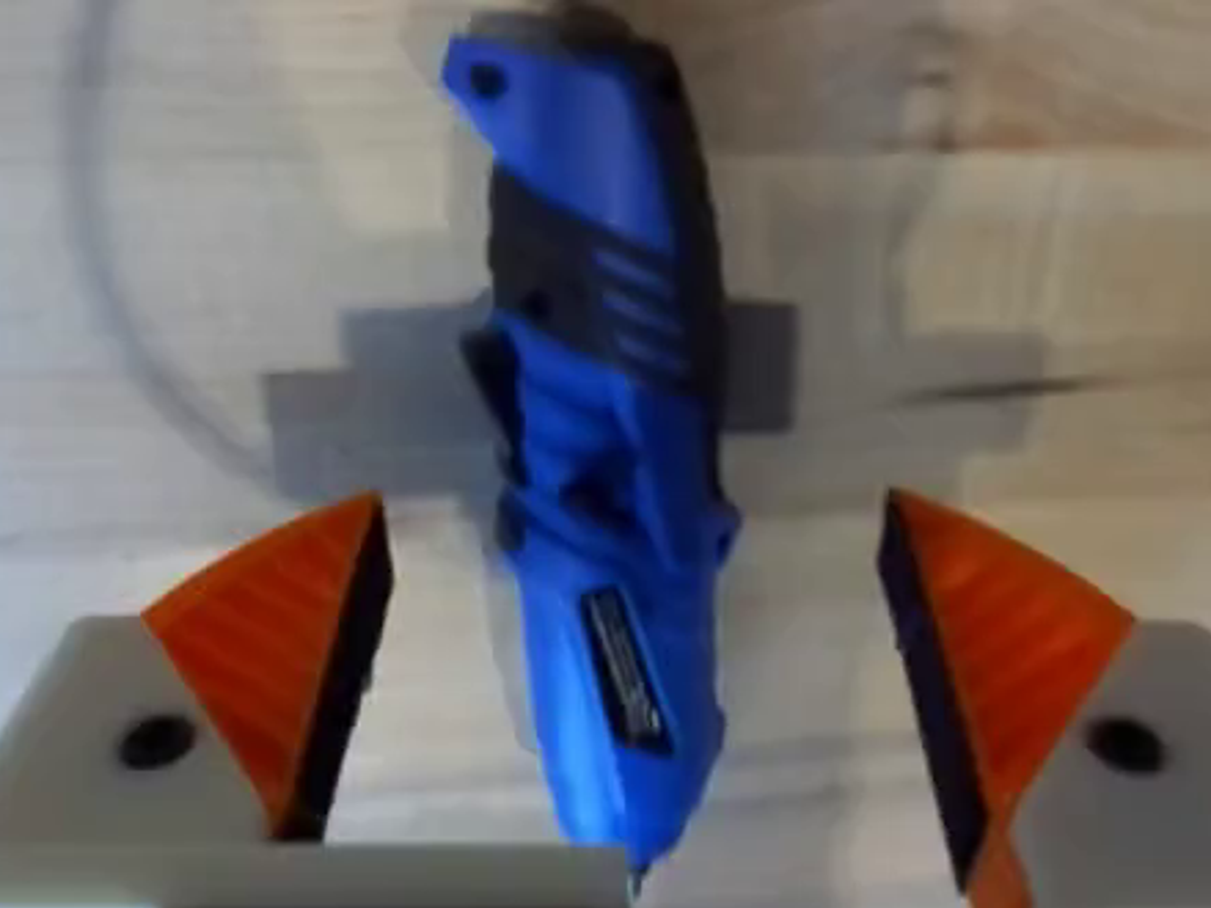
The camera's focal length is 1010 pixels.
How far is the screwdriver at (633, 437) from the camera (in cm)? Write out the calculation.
True size ≈ 4.8 cm
Edge pixels: (496, 449), (719, 431)
Size in pixels = √((719 - 496)² + (449 - 431)²) = 224 px
Depth = focal length × true size / size in pixels = 1010 × 4.8 / 224 = 21.6 cm
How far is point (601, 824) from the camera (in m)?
0.253
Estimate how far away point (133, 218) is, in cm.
21.1
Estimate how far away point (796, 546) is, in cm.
27.2
